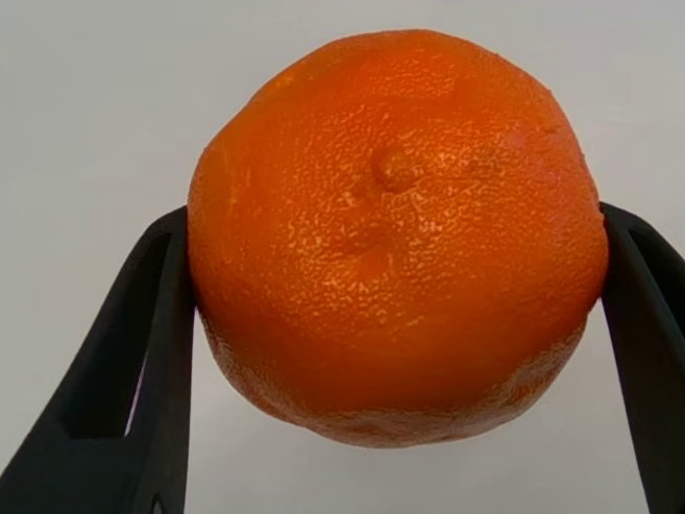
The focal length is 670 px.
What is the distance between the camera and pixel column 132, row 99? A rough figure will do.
Roughly 32 centimeters
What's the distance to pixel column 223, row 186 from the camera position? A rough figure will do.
Roughly 10 centimeters
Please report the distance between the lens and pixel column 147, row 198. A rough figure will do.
Roughly 31 centimeters
